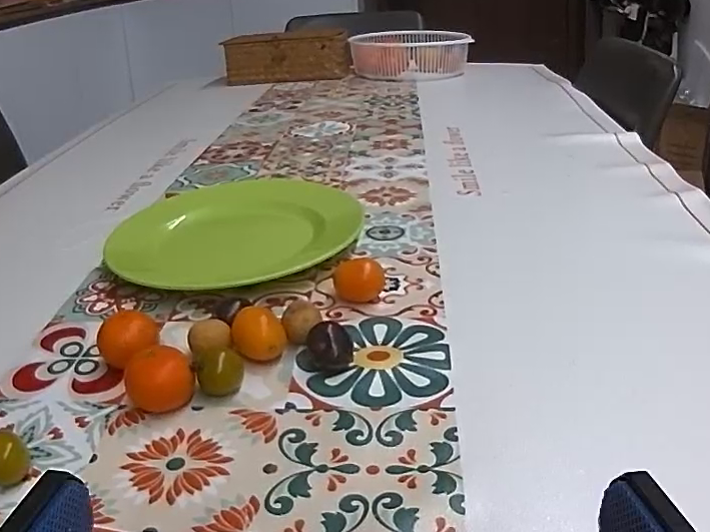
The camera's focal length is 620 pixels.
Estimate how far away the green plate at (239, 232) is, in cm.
52.5
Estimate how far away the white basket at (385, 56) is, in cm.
127.7
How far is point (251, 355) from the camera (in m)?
0.363
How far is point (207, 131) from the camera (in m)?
0.911
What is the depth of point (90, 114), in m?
1.880
